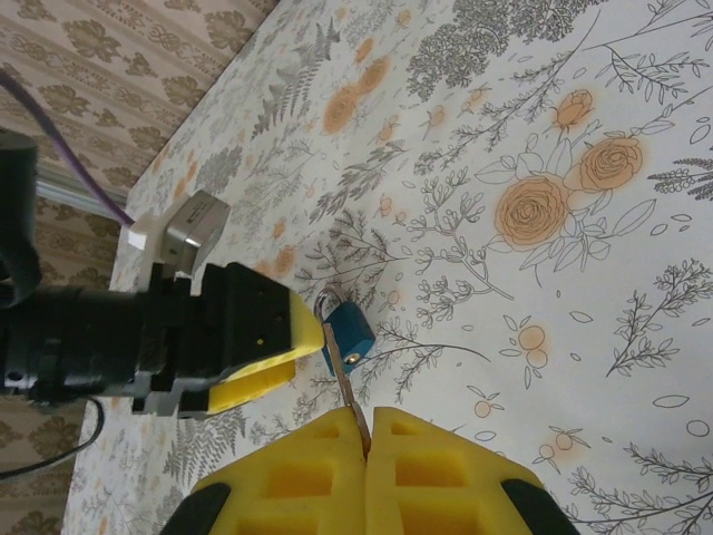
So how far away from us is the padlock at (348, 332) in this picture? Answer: 27.8 cm from the camera.
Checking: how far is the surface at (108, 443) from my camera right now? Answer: The surface at (108, 443) sits about 58.0 cm away.
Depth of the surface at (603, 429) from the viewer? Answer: Estimated at 17.3 cm.
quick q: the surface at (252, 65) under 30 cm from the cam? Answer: no
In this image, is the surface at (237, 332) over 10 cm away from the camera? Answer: yes
